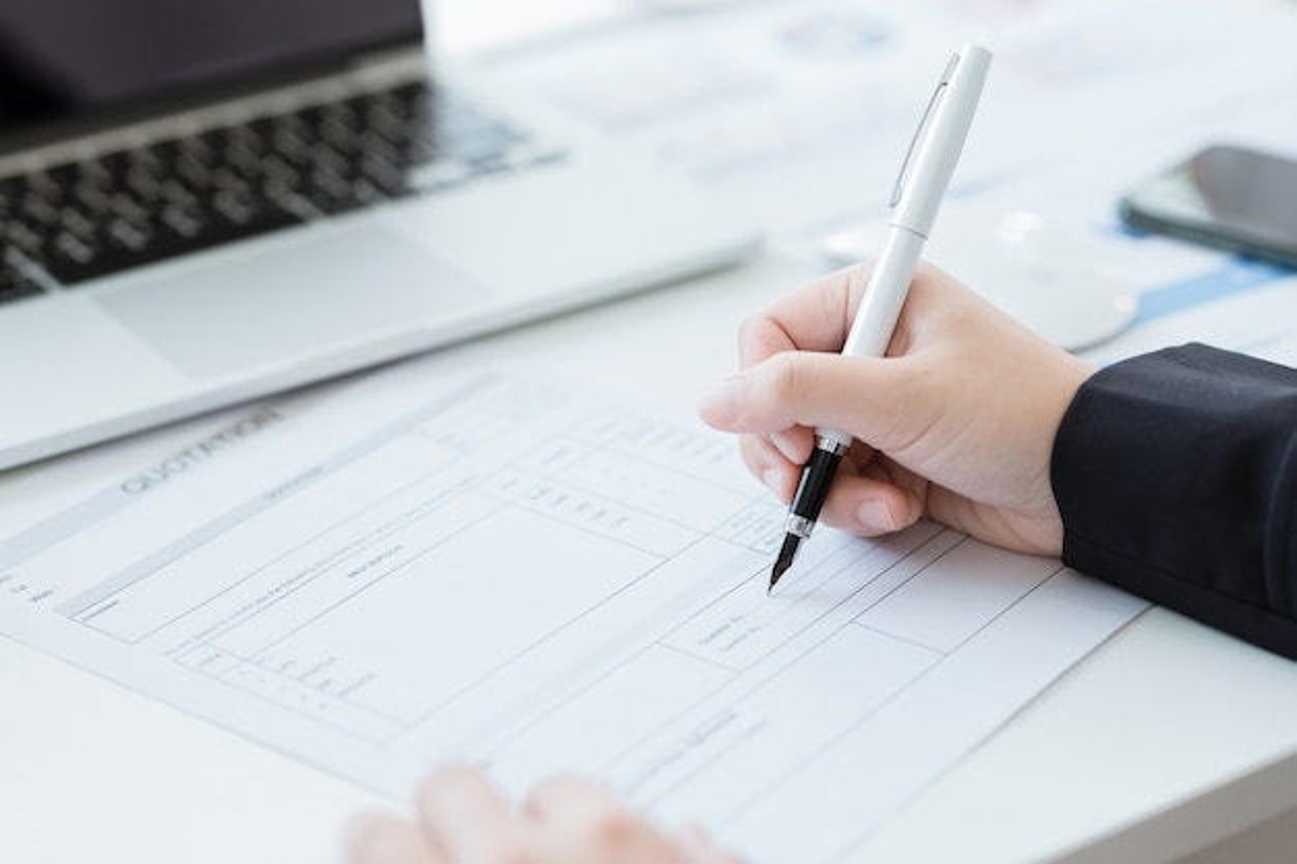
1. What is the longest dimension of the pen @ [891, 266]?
~14.1 cm
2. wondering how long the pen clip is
~4.2 cm
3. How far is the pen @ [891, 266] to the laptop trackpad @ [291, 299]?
~18.3 cm
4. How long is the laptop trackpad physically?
~10.4 cm
